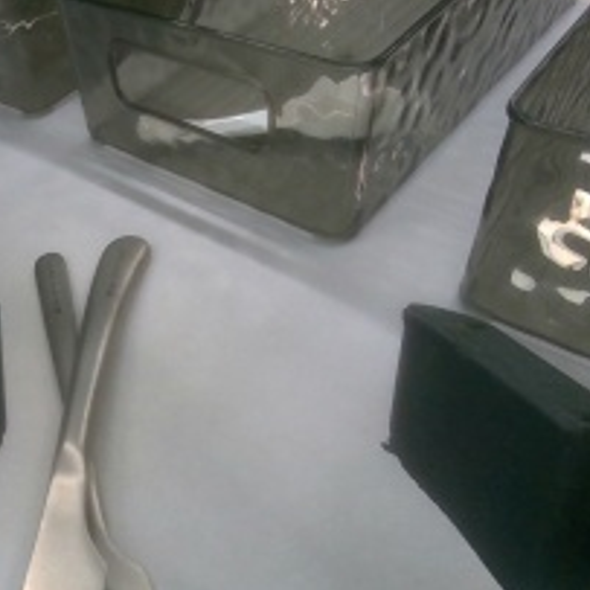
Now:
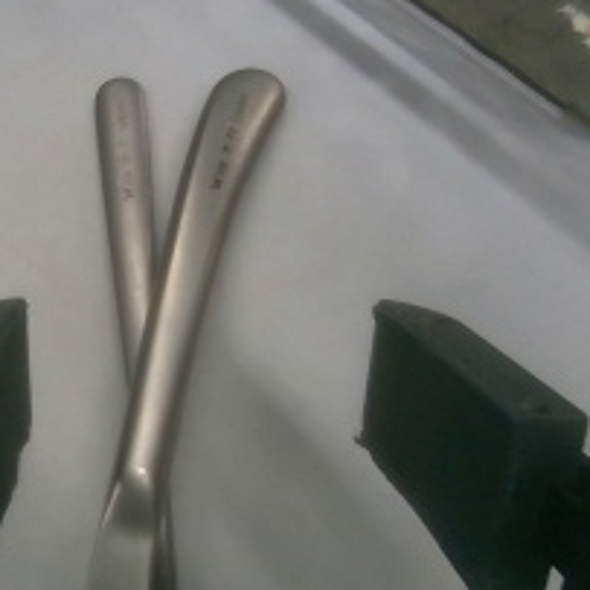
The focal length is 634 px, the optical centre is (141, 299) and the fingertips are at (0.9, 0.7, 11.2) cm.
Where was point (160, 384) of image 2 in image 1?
[86, 394]
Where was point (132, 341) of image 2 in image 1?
[66, 384]
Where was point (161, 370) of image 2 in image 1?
[86, 386]
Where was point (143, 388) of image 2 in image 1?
[73, 400]
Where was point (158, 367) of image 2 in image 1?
[84, 386]
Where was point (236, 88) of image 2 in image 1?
[119, 245]
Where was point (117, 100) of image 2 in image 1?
[48, 264]
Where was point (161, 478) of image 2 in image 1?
[88, 452]
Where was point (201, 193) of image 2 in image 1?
[101, 297]
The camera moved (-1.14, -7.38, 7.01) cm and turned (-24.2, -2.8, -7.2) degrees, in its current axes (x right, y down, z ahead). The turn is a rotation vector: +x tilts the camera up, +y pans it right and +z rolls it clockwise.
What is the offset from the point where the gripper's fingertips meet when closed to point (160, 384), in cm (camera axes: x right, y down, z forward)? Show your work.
Same point in image 1: (86, 394)
Lens distortion: small
With the camera's turn undone = (86, 394) rotated by (24.2, 2.8, 7.2) degrees = (122, 116)
Shift in y = 116 - 384 = -268 px
Pixels from centre = 116 - 299 = -183 px
Depth = (focal length * move down - pixels from centre * move ahead) / shift = (634 * (-7.38) - (-183) * 7.01) / (-268) = (-4678.92 - (-1282.83)) / (-268) = -3396.09 / (-268) = 12.7 cm
Right of the camera = (x - centre x) * depth / focal length = (160 - 141) * 12.7 / 634 = 0.4 cm
Down from the camera = (y - centre y) * depth / focal length = (384 - 299) * 12.7 / 634 = 1.7 cm
From the fingertips = (right, down, depth) - fingertips = (0.4, 1.7, 12.7) - (0.9, 0.7, 11.2) = (-0.5, 1.0, 1.5) cm
Would closing now pinch that exact spot? maybe
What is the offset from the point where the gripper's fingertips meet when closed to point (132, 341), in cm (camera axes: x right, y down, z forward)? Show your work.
Same point in image 1: (66, 384)
Lens distortion: small
With the camera's turn undone = (66, 384) rotated by (24.2, 2.8, 7.2) degrees = (103, 103)
Shift in y = 103 - 341 = -238 px
Pixels from centre = 103 - 299 = -196 px
Depth = (focal length * move down - pixels from centre * move ahead) / shift = (634 * (-7.38) - (-196) * 7.01) / (-238) = (-4678.92 - (-1373.96)) / (-238) = -3304.96 / (-238) = 13.9 cm
Right of the camera = (x - centre x) * depth / focal length = (132 - 141) * 13.9 / 634 = -0.2 cm
Down from the camera = (y - centre y) * depth / focal length = (341 - 299) * 13.9 / 634 = 0.9 cm
From the fingertips = (right, down, depth) - fingertips = (-0.2, 0.9, 13.9) - (0.9, 0.7, 11.2) = (-1.1, 0.2, 2.7) cm
Would closing now pinch that exact spot? no
